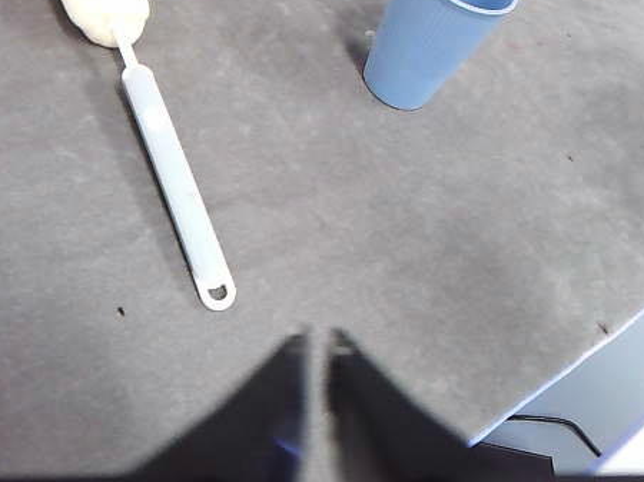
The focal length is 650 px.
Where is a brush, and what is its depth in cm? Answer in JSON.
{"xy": [172, 176], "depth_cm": 37.6}
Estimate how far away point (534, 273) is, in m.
0.454
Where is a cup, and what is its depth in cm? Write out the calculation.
Pixel: (437, 19)
Endpoints: (385, 6), (480, 42)
Size in pixels = sqrt((480 - 385)**2 + (42 - 6)**2) = 102 px
Physical size ~ 7.2 cm
Depth = focal length * physical size / size in pixels = 650 * 7.2 / 102 = 45.9 cm
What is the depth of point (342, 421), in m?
0.102
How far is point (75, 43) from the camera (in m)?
0.427
